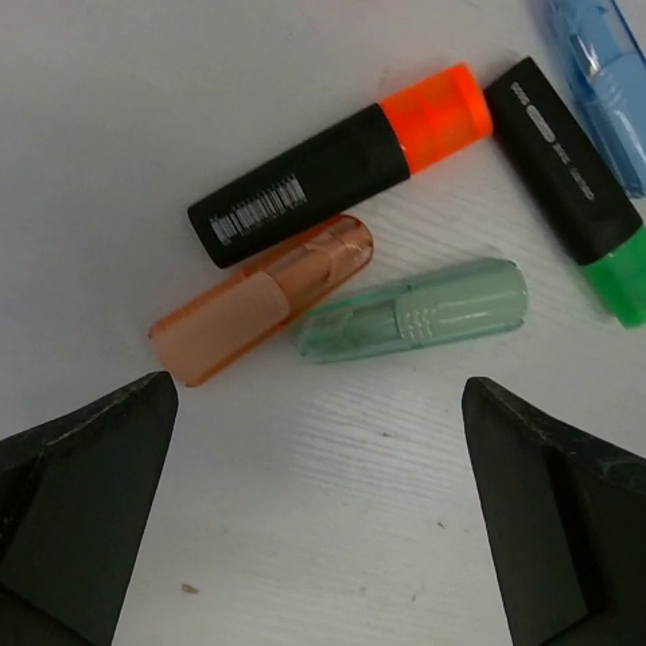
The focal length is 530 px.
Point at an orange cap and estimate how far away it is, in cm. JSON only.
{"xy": [440, 115], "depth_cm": 17.2}
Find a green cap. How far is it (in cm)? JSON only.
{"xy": [637, 285], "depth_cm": 19.1}
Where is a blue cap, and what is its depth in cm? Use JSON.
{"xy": [634, 128], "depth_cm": 18.2}
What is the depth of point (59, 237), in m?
0.181
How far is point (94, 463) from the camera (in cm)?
10.3
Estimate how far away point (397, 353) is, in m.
0.193
